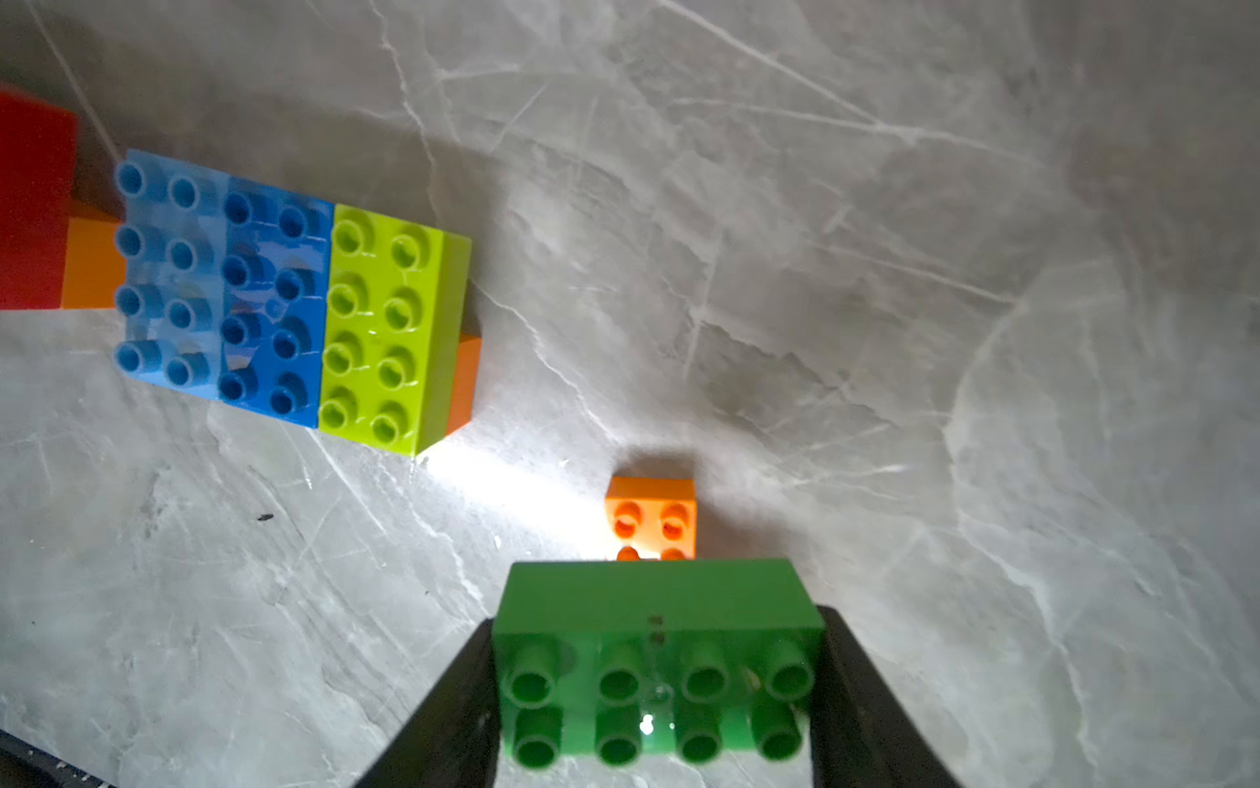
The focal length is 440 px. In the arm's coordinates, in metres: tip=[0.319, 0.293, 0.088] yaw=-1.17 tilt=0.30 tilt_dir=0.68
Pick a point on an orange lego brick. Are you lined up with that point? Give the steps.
Orange lego brick: pixel (650, 507)
Going straight down, the gripper lands at: (630, 644)
Offset right in the picture ~ 0.002 m
Offset up in the picture ~ 0.004 m
Picture right, in the arm's axes = (cos(yaw), sin(yaw)) = (cos(-1.17), sin(-1.17)) = (0.390, -0.921)
Picture up, in the arm's axes = (-sin(yaw), cos(yaw)) = (0.921, 0.390)
Move = offset right * picture right + offset up * picture up = 0.002 * (0.390, -0.921) + 0.004 * (0.921, 0.390) = (0.004, 0.000) m
New position = tip + move = (0.319, 0.293) + (0.004, 0.000) = (0.323, 0.293) m
Length of the move = sqrt(0.004**2 + 0.000**2) = 0.004 m
Lined up (within 0.02 m)? 0.004 < 0.02, so yes
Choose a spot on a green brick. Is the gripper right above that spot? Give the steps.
Green brick: pixel (680, 641)
Going straight down, the gripper lands at: (630, 644)
Offset right in the picture ~ 0.010 m
Offset up in the picture ~ 0.009 m
Picture right, in the arm's axes = (cos(yaw), sin(yaw)) = (cos(-1.17), sin(-1.17)) = (0.390, -0.921)
Picture up, in the arm's axes = (-sin(yaw), cos(yaw)) = (0.921, 0.390)
Move = offset right * picture right + offset up * picture up = 0.010 * (0.390, -0.921) + 0.009 * (0.921, 0.390) = (0.012, -0.006) m
New position = tip + move = (0.319, 0.293) + (0.012, -0.006) = (0.331, 0.287) m
Length of the move = sqrt(0.012**2 + (-0.006)**2) = 0.013 m
Lined up (within 0.02 m)? 0.013 < 0.02, so yes
